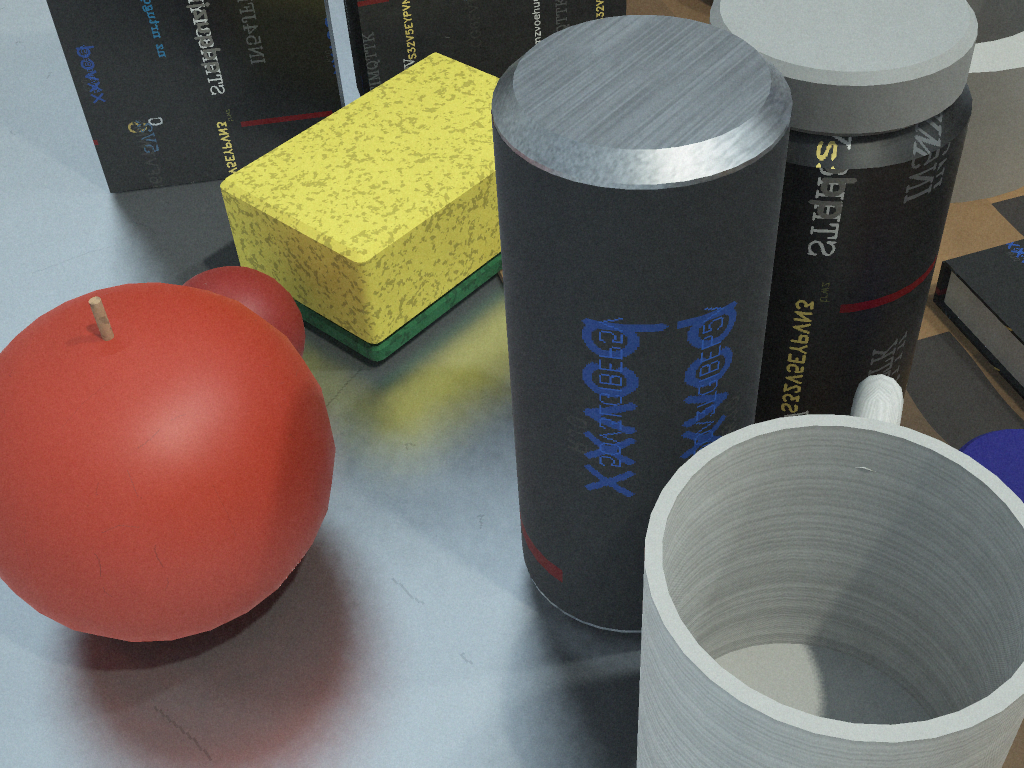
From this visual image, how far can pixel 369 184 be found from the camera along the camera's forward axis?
0.363 metres

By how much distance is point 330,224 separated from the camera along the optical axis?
1.149 ft

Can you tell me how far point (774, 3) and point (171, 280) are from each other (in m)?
0.220

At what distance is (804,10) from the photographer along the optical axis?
0.265 m

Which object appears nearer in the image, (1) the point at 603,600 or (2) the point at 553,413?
(2) the point at 553,413

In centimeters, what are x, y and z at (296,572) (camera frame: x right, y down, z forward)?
(-5.5, 4.8, 31.7)

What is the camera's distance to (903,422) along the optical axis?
33.9 centimetres

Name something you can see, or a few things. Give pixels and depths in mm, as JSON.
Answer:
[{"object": "can", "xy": [630, 280], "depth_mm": 217}, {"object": "mug", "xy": [832, 600], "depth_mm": 273}]

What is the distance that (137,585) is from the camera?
260mm

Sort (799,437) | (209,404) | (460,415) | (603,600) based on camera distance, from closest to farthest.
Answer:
(799,437)
(209,404)
(603,600)
(460,415)

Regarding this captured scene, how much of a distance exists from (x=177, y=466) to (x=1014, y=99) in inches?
10.90

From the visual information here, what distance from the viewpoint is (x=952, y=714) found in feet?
0.629

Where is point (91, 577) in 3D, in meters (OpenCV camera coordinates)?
(-0.087, 0.040, 0.258)

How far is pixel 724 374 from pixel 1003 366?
0.148 m

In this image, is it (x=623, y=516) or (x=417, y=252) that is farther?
(x=417, y=252)

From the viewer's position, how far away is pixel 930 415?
1.118 ft

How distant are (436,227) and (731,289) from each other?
150 mm

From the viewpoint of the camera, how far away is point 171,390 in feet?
0.851
